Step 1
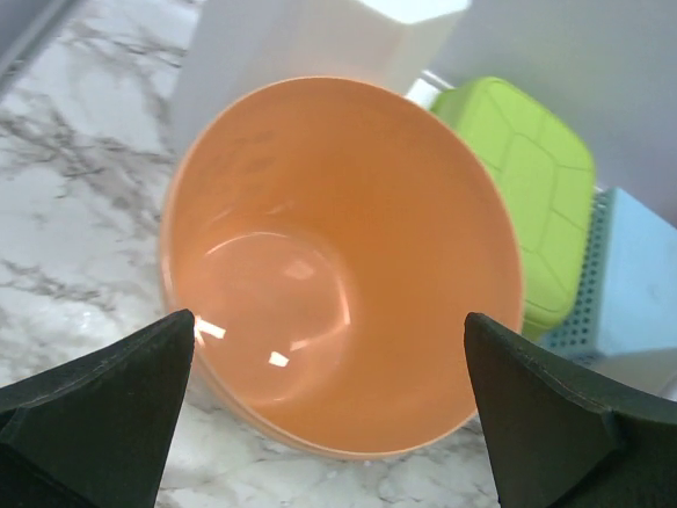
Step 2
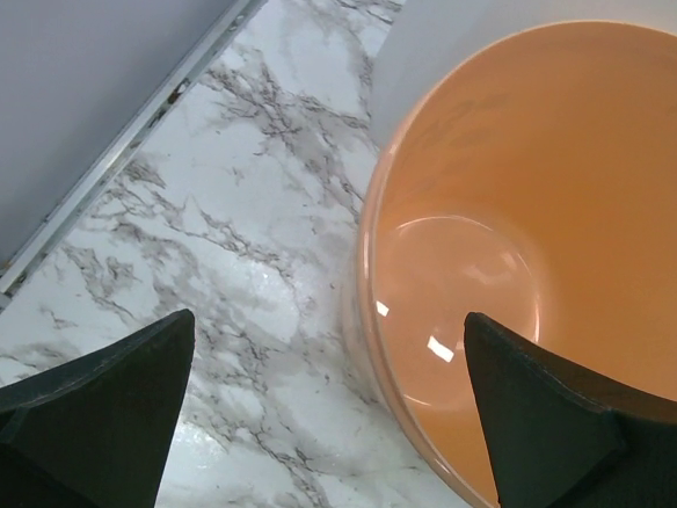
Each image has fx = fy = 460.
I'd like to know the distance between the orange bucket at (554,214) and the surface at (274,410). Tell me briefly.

Roughly 28.4 cm.

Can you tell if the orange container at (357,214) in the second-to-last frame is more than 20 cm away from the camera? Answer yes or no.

yes

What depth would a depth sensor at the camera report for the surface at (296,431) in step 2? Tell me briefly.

Depth: 39.2 cm.

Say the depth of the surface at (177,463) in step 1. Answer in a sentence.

That's 41.4 cm.

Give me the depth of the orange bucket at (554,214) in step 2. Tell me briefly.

Close to 35.3 cm.

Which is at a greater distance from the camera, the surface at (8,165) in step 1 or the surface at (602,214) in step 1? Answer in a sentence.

The more distant is the surface at (602,214) in step 1.

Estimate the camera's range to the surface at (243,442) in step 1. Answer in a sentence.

It's 44.1 cm away.

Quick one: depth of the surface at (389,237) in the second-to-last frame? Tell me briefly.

Close to 42.1 cm.

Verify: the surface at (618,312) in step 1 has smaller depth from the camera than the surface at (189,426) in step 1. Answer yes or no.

no

